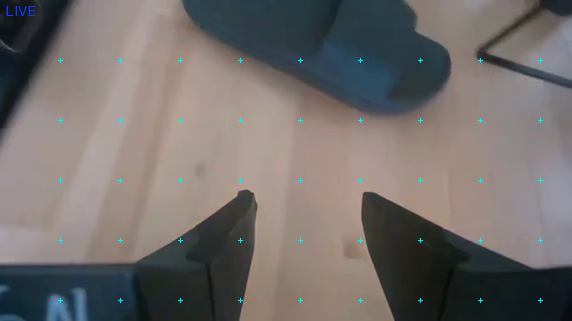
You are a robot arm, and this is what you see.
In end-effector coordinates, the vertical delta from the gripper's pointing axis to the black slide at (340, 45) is 5.9 cm up.
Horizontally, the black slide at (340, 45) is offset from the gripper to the right.
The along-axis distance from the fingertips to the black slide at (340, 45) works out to 12.1 cm.
